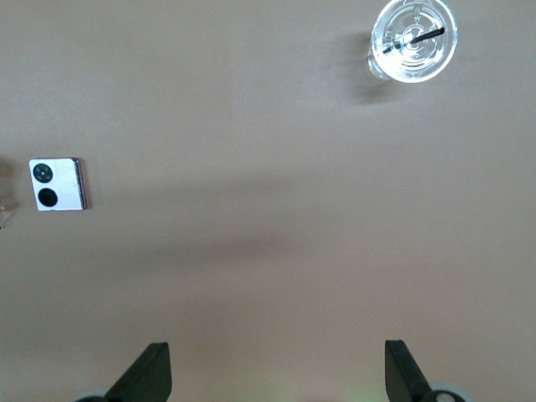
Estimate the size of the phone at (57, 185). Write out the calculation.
Physical span ≈ 8.6 cm
Edges: (53, 158), (61, 210)
Apparent span = √((61 − 53)² + (210 − 158)²) = 53 px
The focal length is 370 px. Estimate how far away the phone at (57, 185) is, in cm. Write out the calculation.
Depth = focal length × physical span ÷ apparent span = 370 × 8.6 ÷ 53 = 60.0 cm
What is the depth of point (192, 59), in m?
0.555
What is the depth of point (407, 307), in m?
0.651
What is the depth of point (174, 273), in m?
0.639
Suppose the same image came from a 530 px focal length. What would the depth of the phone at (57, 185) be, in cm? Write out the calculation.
Depth = focal length × physical span ÷ apparent span = 530 × 8.6 ÷ 53 = 86.0 cm
